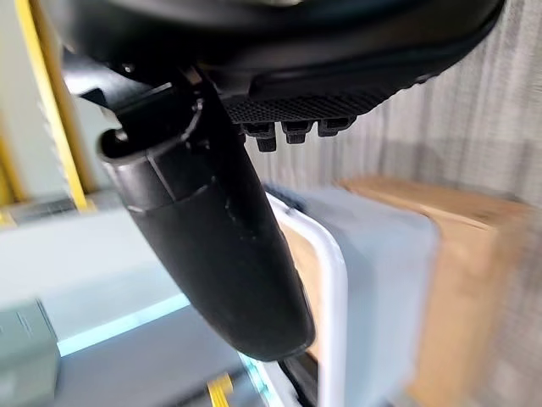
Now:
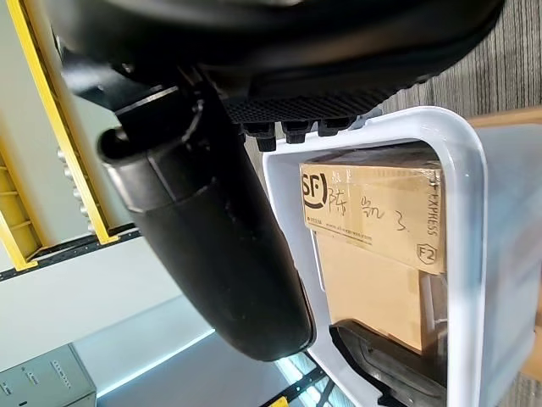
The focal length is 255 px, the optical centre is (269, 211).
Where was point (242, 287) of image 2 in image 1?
on the gripper
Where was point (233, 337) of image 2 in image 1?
on the gripper
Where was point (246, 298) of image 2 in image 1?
on the gripper
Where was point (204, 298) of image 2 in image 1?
on the gripper
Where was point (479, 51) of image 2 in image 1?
[419, 116]
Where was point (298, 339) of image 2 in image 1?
on the gripper
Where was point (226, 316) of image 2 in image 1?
on the gripper
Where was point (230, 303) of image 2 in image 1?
on the gripper
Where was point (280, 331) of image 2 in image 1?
on the gripper
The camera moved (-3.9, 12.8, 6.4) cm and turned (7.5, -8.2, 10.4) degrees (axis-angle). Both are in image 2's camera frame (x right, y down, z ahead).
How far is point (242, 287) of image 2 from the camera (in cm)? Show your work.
In image 1: it moves with the camera, so can't triangulate
Depth ≈ 7.7 cm
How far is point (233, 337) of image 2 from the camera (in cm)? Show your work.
In image 1: it moves with the camera, so can't triangulate
Depth ≈ 8.4 cm
